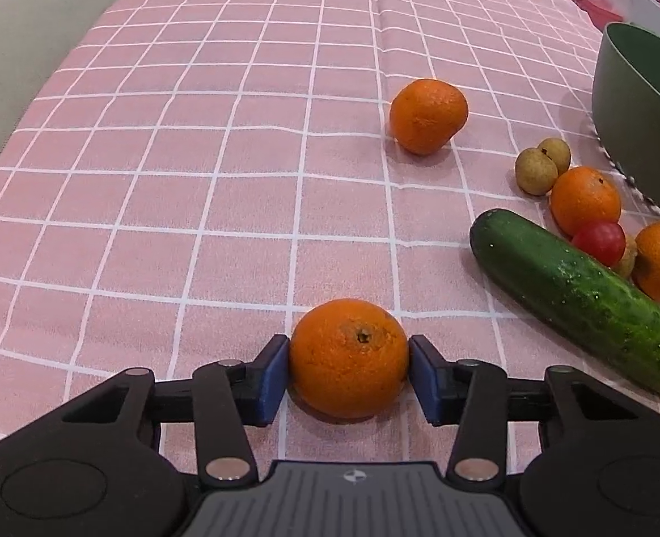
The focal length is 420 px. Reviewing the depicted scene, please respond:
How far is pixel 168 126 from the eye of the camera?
0.244m

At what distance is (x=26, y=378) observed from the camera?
6.05 inches

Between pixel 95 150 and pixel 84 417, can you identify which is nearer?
pixel 84 417

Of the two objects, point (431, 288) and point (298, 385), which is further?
point (431, 288)

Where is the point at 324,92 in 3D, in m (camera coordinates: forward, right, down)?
(0.272, -0.005, -0.119)

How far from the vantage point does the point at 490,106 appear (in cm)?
28.4

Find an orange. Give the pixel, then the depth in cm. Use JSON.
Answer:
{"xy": [348, 357], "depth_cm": 14.0}

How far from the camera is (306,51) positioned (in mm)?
301

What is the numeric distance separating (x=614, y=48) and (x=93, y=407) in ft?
1.078

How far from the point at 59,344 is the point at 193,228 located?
0.291 feet

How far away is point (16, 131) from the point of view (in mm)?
238

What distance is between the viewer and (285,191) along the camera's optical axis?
0.723 ft

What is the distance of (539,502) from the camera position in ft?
0.164

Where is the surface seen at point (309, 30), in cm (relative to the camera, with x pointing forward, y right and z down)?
(32.2, -2.0, -20.1)

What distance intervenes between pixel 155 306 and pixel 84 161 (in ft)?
0.387

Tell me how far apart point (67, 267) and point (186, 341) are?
0.079 meters

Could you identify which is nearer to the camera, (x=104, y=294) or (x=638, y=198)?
(x=104, y=294)

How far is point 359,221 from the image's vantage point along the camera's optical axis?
0.702ft
